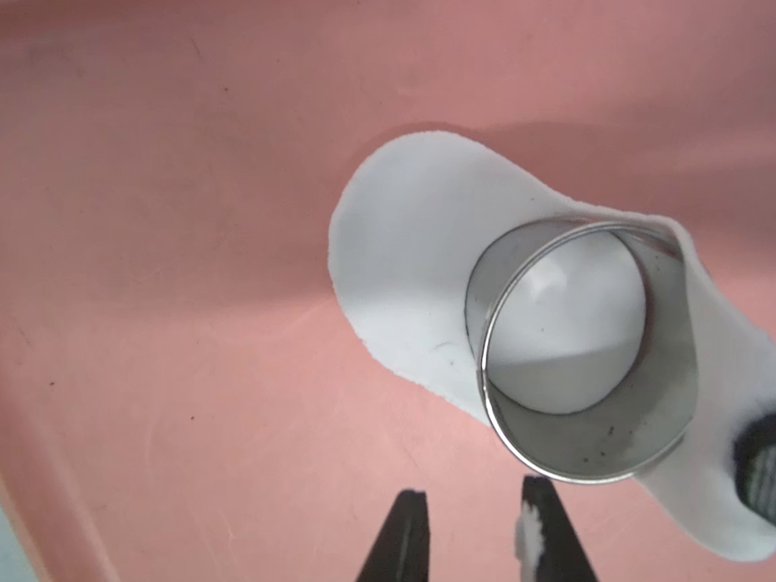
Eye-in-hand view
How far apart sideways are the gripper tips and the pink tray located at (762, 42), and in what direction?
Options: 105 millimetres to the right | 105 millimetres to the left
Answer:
105 millimetres to the right
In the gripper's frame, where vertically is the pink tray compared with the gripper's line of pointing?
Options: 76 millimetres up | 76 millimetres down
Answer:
76 millimetres up
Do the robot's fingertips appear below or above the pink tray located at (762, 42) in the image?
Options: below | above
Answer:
below
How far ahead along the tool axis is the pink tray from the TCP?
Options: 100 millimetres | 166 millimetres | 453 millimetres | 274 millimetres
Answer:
100 millimetres
